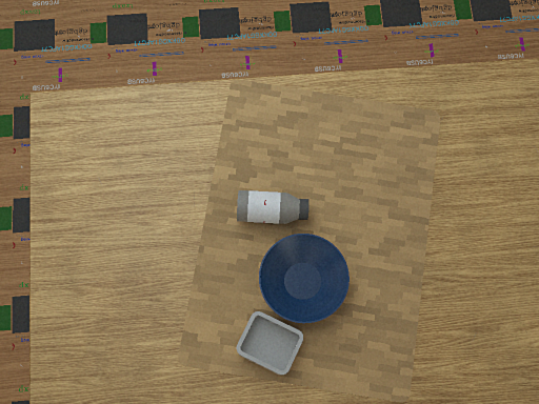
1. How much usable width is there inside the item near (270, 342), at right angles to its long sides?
Approximately 5.3 centimeters.
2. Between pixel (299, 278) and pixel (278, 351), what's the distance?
Approximately 10.6 centimeters.
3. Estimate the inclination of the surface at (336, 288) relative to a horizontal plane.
Approximately 40 degrees.
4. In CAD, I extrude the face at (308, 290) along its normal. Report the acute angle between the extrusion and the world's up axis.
Approximately 1 degree.
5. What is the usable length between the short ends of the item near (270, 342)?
Approximately 6.7 centimeters.
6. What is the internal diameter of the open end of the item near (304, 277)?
Approximately 12.0 centimeters.
